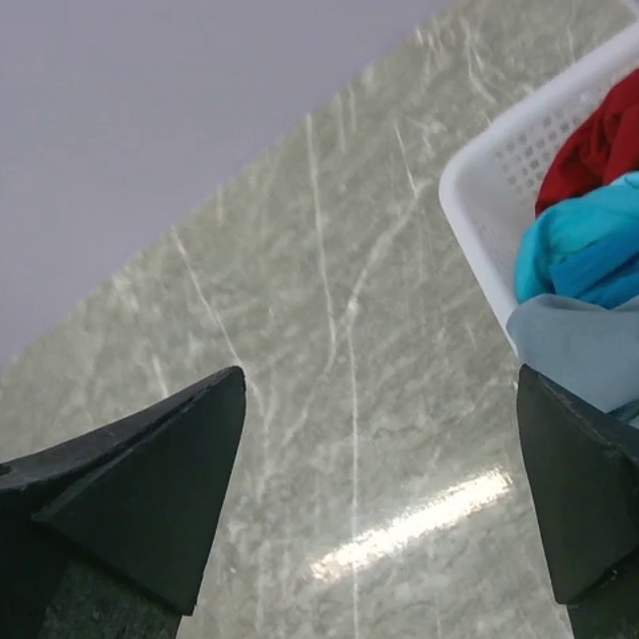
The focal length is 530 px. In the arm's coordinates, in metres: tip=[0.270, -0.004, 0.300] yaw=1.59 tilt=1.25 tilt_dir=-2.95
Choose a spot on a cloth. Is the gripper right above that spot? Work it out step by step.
Cloth: pixel (613, 145)
Spot straight below the gripper: (575, 451)
Offset right in the image ≈ 0.062 m
Offset up in the image ≈ 0.196 m
Image right, in the arm's axes = (cos(yaw), sin(yaw)) = (cos(1.59), sin(1.59)) = (-0.019, 1.000)
Image up, in the arm's axes = (-sin(yaw), cos(yaw)) = (-1.000, -0.019)
Move = offset right · image right + offset up · image up = 0.062 · (-0.019, 1.000) + 0.196 · (-1.000, -0.019) = (-0.197, 0.058) m
Goal = tip + move = (0.270, -0.004) + (-0.197, 0.058) = (0.073, 0.054) m
Distance to move = √((-0.197)² + 0.058²) = 0.205 m
Lined up (within 0.02 m)? 0.205 ≥ 0.02, so no
